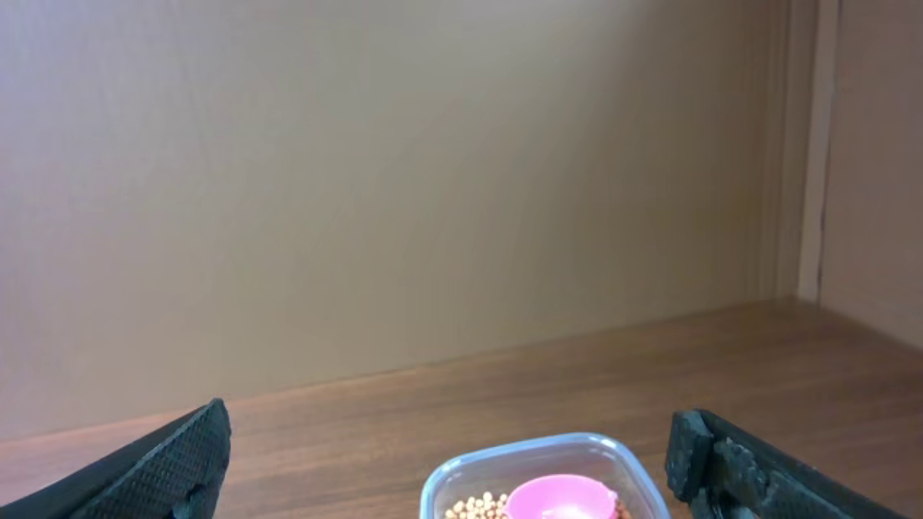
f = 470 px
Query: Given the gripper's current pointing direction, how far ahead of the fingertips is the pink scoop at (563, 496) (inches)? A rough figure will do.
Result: 7 inches.
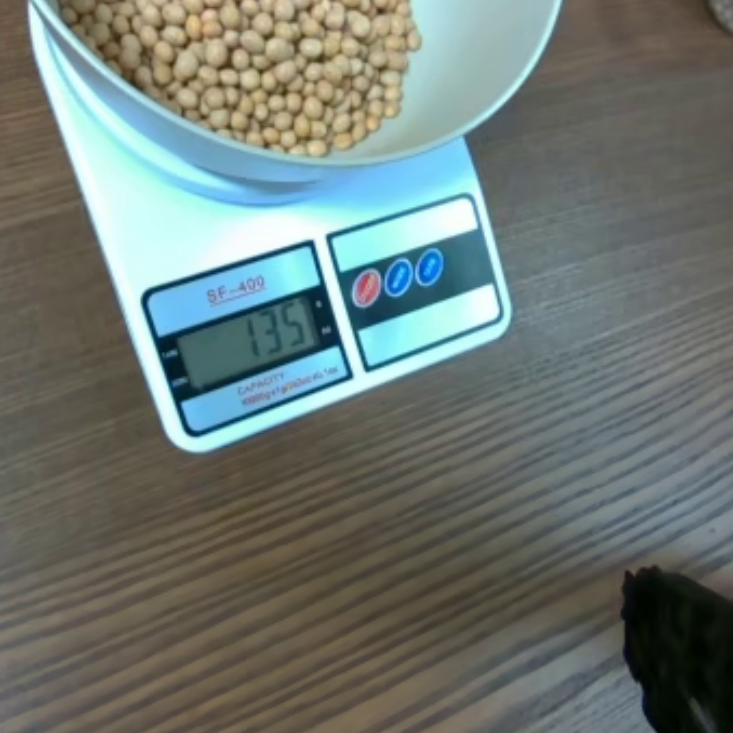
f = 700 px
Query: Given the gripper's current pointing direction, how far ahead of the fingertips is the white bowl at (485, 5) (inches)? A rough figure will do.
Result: 7 inches.
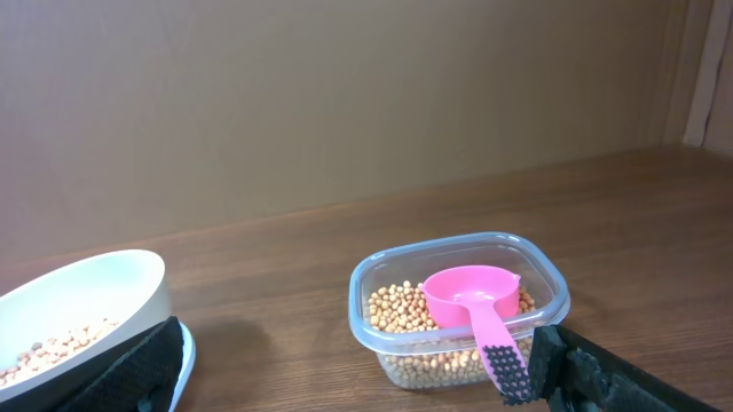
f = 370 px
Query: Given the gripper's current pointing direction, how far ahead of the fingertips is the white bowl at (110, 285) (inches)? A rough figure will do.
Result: 9 inches.
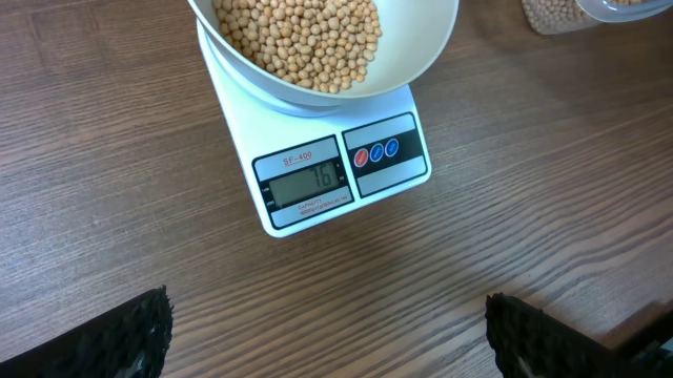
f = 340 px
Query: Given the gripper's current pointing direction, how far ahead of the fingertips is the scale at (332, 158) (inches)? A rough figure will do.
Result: 7 inches.
